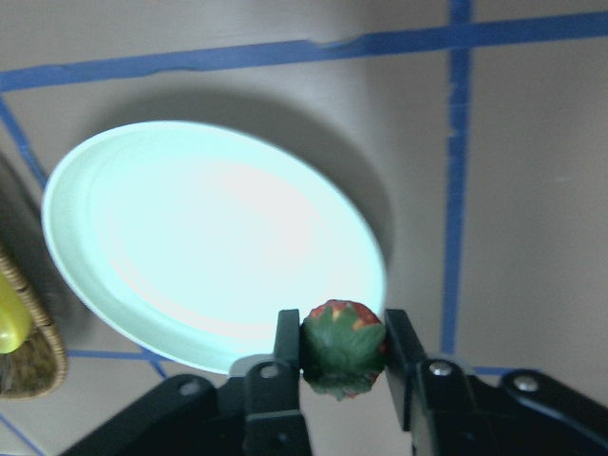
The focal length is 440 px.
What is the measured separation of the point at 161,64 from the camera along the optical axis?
20.9 centimetres

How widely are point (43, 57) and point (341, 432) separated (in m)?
0.368

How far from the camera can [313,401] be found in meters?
0.380

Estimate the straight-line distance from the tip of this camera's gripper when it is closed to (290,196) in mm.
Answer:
97

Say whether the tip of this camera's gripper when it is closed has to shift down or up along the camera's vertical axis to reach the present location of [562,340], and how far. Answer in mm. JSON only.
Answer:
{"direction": "down", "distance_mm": 36}

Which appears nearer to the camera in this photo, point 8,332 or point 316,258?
point 316,258

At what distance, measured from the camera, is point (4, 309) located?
291 millimetres

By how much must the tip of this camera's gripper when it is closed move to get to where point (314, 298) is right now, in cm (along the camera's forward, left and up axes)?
(12.6, 0.9, -0.7)

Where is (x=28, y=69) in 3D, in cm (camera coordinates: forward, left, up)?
(22.1, 14.1, 7.9)

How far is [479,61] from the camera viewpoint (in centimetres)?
19.0

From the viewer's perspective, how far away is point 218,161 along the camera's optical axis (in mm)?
228

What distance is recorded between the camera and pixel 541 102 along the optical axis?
0.197m

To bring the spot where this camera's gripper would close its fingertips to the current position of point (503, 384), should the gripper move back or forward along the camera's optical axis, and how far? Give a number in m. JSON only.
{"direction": "back", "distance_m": 0.050}

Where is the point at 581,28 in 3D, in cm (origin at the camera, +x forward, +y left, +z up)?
(17.6, -10.8, 7.9)

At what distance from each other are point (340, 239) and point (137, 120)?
0.407ft

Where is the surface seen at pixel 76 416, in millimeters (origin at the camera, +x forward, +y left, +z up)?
(466, 247, -200)

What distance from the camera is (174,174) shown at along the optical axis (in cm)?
23.9

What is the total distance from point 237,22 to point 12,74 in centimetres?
12.4

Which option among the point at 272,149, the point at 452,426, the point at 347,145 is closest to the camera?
the point at 452,426

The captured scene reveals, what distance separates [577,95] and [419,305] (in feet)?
0.495

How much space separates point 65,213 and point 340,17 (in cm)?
18.5

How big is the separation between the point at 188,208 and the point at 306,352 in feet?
0.472

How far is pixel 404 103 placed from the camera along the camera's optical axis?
205mm

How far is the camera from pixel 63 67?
0.217 metres

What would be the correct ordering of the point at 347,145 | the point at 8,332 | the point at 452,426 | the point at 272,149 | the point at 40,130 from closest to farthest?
1. the point at 452,426
2. the point at 272,149
3. the point at 347,145
4. the point at 40,130
5. the point at 8,332
